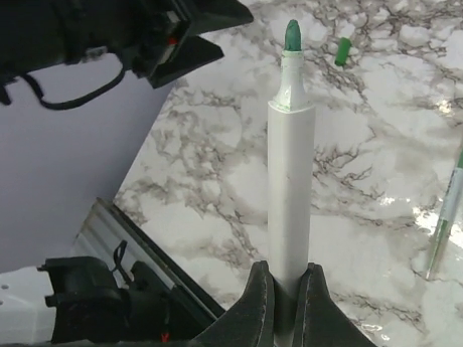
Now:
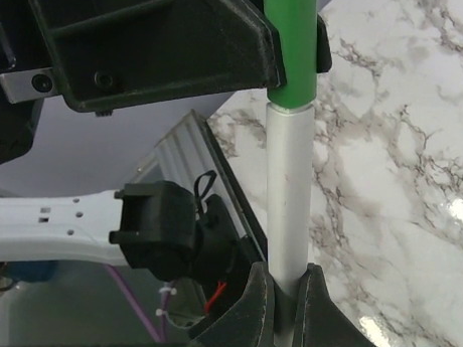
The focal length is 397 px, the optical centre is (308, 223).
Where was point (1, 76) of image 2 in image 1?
out of view
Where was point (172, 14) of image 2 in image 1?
moved
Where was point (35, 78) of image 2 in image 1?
moved
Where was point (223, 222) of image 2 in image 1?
[152, 282]
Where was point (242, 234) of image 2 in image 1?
[171, 286]
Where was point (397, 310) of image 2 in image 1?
hidden
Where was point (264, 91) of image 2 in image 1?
[153, 155]
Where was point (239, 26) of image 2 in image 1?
moved
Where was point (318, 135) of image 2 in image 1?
[208, 174]
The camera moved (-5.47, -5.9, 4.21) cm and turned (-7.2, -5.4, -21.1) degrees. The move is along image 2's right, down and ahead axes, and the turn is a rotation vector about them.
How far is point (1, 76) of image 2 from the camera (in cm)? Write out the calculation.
Same point in image 1: out of view, so can't triangulate
Estimated depth ~ 12.2 cm
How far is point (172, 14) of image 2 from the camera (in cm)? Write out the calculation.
Same point in image 1: it moved, so can't triangulate
Estimated depth ~ 10.0 cm
